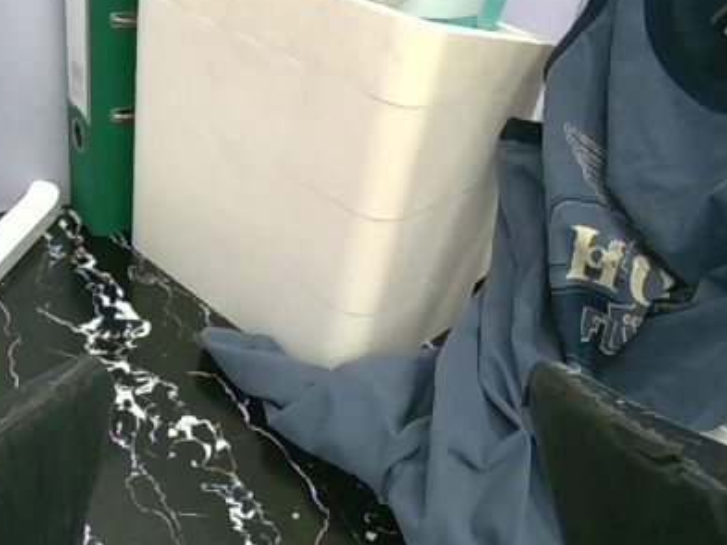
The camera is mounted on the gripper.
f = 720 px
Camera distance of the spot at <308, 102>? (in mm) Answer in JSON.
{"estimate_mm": 464}
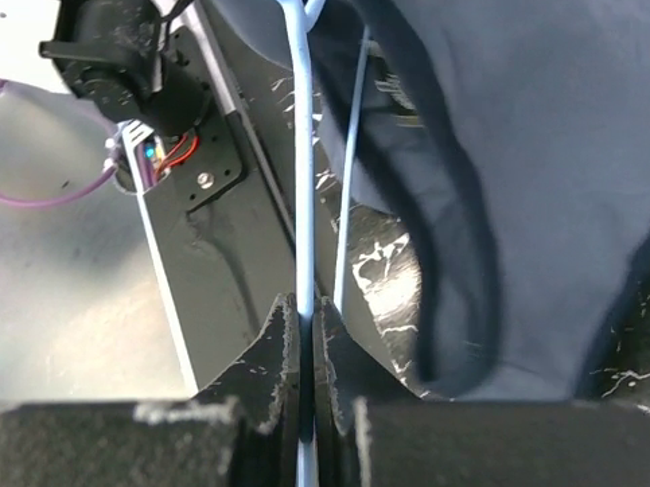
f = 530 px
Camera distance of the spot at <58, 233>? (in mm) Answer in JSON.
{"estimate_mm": 553}
